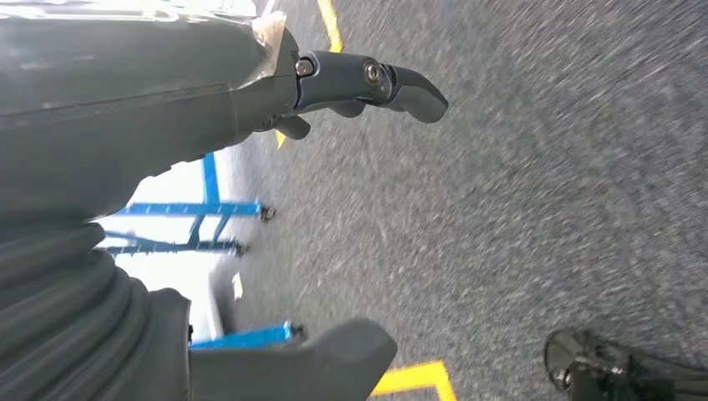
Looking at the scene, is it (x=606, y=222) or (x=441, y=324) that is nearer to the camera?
(x=606, y=222)

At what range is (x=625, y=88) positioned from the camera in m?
0.455

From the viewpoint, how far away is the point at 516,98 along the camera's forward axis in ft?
1.840

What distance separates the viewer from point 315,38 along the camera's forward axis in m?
0.978

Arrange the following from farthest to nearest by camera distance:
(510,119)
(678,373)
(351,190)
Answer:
(351,190) → (510,119) → (678,373)

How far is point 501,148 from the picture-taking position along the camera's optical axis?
1.903ft

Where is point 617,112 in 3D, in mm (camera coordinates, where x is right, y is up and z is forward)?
(340, 110, 461)

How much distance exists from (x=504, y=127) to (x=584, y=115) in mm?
114

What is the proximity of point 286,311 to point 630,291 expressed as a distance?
883mm

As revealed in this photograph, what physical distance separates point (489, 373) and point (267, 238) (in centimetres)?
79.6

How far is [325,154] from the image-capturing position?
0.947 m

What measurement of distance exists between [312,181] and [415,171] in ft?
1.185

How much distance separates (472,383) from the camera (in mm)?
621

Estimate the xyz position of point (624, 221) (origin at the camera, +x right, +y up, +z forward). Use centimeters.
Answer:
(34.7, -3.1, 45.7)

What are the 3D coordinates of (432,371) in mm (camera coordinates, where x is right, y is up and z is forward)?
(148, -333, 687)

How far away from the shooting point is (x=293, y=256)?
106.4 centimetres

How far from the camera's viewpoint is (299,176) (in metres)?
1.042

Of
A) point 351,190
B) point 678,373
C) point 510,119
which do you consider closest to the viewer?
point 678,373

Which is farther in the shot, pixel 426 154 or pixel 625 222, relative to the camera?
pixel 426 154

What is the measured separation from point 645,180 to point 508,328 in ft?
0.955

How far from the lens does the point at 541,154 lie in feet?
1.749

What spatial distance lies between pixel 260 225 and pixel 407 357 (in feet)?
2.279
